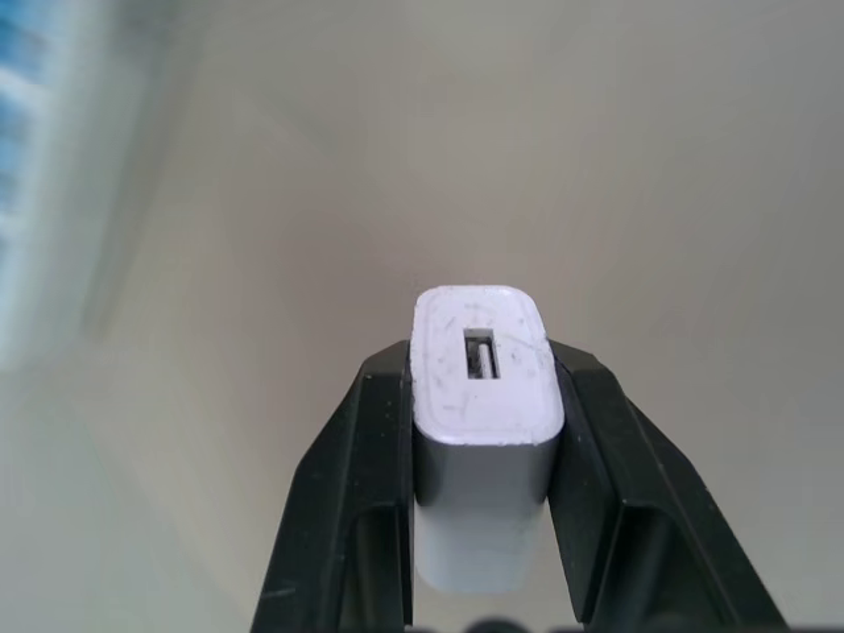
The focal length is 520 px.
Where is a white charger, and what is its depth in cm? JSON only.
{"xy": [488, 402], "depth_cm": 7.8}
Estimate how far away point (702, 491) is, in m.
0.065
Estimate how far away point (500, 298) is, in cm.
9.7
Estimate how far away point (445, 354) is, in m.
0.086
